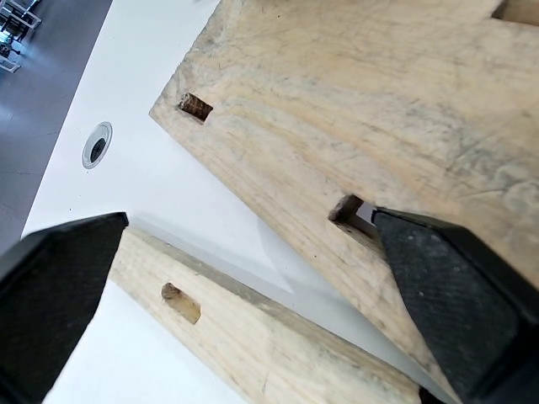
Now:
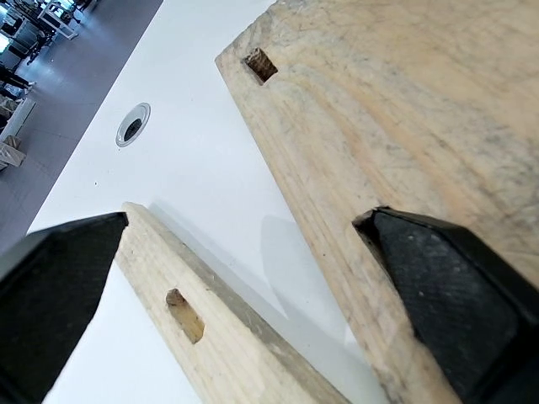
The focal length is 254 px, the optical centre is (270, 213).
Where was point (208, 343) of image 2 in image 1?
[206, 319]
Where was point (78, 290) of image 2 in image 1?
on the gripper
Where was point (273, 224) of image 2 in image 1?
hidden
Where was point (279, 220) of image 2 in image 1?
hidden
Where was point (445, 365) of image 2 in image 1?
on the gripper
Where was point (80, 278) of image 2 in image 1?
on the gripper
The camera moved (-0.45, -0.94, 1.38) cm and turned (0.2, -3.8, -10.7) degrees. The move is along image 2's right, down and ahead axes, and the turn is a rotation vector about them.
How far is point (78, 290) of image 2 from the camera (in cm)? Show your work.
In image 1: it moves with the camera, so can't triangulate
Depth by eye ≈ 7.1 cm
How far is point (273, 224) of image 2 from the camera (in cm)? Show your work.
In image 1: hidden, so can't triangulate
Depth by eye ≈ 13.3 cm
